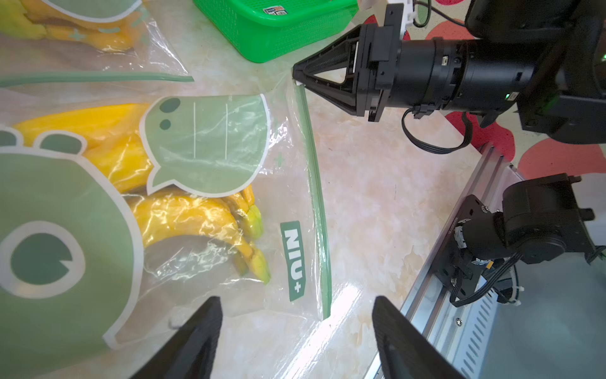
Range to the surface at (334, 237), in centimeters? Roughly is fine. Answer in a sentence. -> The surface at (334, 237) has a depth from the camera of 30 cm.
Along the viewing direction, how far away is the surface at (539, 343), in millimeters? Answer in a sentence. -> The depth of the surface at (539, 343) is 341 mm.
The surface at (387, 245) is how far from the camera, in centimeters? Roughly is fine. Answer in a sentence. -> Relative to the camera, the surface at (387, 245) sits at a depth of 32 cm.
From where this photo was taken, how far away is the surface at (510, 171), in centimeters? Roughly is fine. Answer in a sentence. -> The z-distance from the camera to the surface at (510, 171) is 51 cm.
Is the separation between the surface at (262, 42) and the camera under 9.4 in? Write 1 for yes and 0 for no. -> 0
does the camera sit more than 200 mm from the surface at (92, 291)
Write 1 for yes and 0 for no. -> 0
